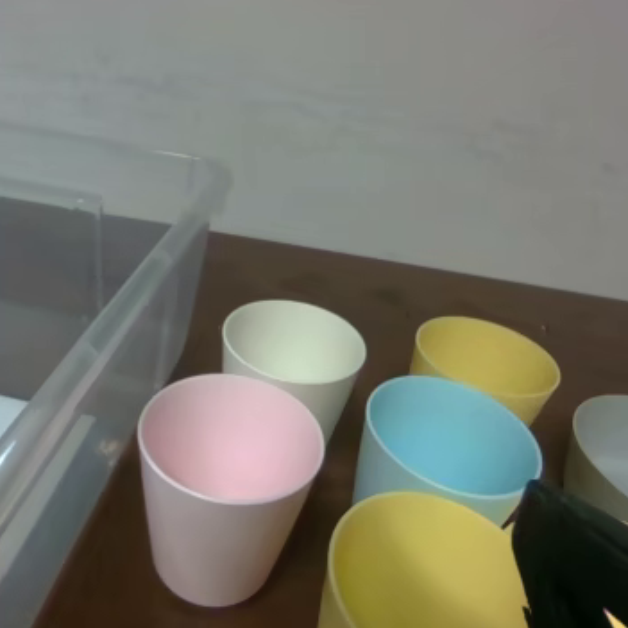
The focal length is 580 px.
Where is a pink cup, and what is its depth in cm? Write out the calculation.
Pixel: (231, 446)
Edges: (165, 584), (258, 381)
Apparent size = sqrt((258 - 165)^2 + (584 - 381)^2) = 223 px
True size ≈ 10.0 cm
Distance = focal length * true size / apparent size = 580 * 10.0 / 223 = 26.0 cm
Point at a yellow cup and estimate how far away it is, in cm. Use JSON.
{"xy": [471, 351], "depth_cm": 35.1}
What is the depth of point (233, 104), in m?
0.565
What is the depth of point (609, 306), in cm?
58.3
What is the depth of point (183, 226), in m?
0.298
